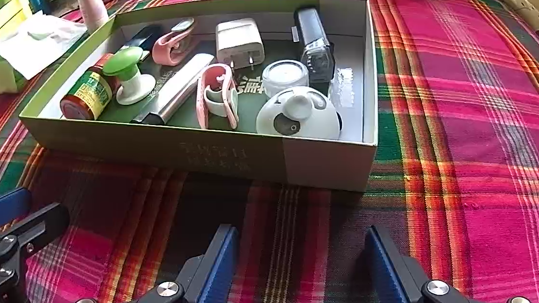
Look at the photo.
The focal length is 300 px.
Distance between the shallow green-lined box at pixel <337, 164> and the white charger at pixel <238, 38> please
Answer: The distance of the shallow green-lined box at pixel <337, 164> from the white charger at pixel <238, 38> is about 12.6 cm.
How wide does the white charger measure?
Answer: The white charger has a width of 3.1 cm.
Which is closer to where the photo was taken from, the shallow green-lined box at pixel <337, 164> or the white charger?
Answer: Between the shallow green-lined box at pixel <337, 164> and the white charger, the one more in the foreground is the shallow green-lined box.
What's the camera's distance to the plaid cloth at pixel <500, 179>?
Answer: Relative to the camera, the plaid cloth at pixel <500, 179> sits at a depth of 13.9 cm.
